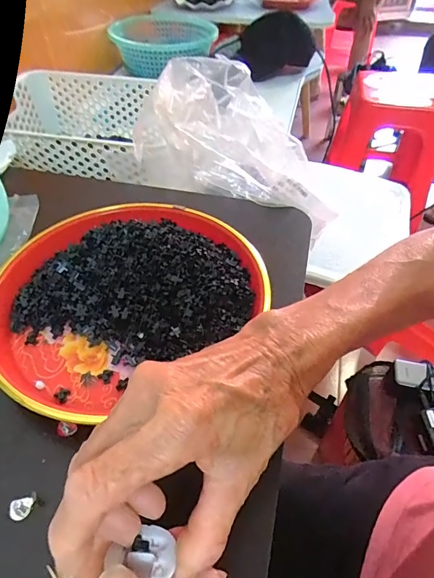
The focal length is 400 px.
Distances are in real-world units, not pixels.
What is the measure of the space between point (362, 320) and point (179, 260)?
156 millimetres

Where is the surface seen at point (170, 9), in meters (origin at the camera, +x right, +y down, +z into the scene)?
(-0.127, -0.758, 1.091)

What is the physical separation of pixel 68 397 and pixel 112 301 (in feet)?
0.26

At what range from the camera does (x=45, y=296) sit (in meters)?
0.33

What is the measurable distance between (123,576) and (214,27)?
109.6cm

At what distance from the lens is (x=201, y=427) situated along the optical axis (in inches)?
6.44

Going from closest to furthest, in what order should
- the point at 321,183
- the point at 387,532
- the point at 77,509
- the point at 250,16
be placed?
the point at 77,509, the point at 387,532, the point at 321,183, the point at 250,16

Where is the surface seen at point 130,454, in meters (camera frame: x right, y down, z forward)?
(-0.034, 0.065, 0.157)

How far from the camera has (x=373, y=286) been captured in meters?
0.25

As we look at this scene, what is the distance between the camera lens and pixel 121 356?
303 mm

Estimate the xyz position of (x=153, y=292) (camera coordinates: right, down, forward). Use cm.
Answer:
(-5.0, 0.3, 31.8)

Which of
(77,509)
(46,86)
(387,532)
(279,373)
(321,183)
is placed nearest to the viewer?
(77,509)

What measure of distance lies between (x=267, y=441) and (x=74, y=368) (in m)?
0.17

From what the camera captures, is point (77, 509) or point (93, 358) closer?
point (77, 509)

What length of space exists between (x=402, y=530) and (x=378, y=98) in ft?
4.43

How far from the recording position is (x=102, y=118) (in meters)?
0.72

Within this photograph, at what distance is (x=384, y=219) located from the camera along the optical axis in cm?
104.9

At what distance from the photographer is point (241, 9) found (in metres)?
1.17

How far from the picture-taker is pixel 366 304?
237 millimetres

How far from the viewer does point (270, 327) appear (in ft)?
0.73

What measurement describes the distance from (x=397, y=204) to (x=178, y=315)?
0.88 m

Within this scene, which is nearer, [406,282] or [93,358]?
[406,282]

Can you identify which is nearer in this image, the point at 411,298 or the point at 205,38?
the point at 411,298
